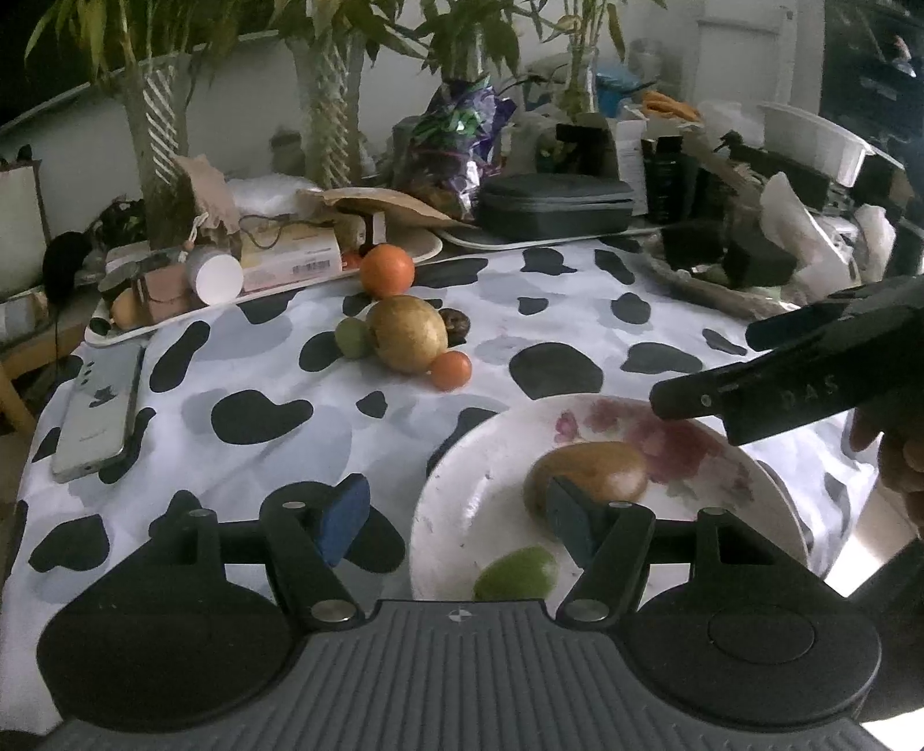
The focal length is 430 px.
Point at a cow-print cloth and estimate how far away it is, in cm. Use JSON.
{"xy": [252, 402], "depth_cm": 27.7}
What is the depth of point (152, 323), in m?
0.333
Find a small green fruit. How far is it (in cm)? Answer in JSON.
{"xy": [524, 575], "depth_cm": 16.4}
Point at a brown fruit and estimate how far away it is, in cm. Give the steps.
Location: (405, 327)
Edges: (398, 296), (419, 372)
Apparent size = √((419 - 398)² + (372 - 296)²) = 79 px
Real size ≈ 5.8 cm
Depth = focal length × real size / apparent size = 430 × 5.8 / 79 = 31.6 cm
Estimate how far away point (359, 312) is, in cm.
37.2
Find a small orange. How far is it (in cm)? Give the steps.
Location: (386, 270)
Edges: (359, 276), (413, 264)
Apparent size = √((413 - 359)² + (276 - 264)²) = 55 px
Real size ≈ 5.1 cm
Depth = focal length × real size / apparent size = 430 × 5.1 / 55 = 39.9 cm
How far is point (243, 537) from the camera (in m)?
0.085
